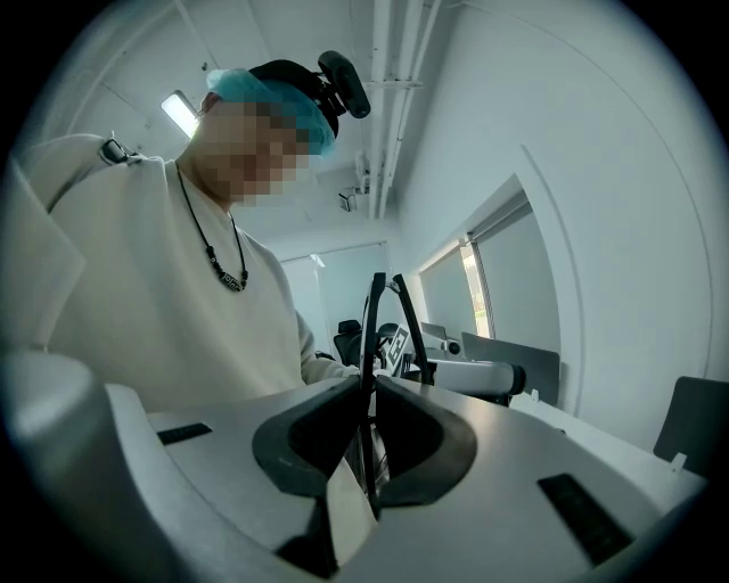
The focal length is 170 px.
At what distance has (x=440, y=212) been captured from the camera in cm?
134.4

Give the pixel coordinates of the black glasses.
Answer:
(371, 310)

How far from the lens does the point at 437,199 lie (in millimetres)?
1334

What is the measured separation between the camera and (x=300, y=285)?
2.725 metres

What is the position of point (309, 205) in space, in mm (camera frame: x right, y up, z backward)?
(-1016, 1523, -2737)

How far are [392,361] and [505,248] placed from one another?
1167 millimetres

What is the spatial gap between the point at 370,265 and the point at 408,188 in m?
1.265

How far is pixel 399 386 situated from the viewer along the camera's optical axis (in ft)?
0.291

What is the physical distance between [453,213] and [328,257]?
6.706 feet

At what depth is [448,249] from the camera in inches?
63.29

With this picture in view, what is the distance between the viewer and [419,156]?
1.434m

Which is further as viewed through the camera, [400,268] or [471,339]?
[400,268]

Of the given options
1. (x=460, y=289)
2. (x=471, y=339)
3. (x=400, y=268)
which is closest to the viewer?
(x=471, y=339)

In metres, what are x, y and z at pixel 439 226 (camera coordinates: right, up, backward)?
(0.654, 0.594, -1.418)

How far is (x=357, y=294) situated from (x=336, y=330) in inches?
26.24

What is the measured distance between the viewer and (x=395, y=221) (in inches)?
106.80

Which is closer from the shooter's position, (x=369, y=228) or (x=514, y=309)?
(x=514, y=309)

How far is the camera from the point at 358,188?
250.9cm
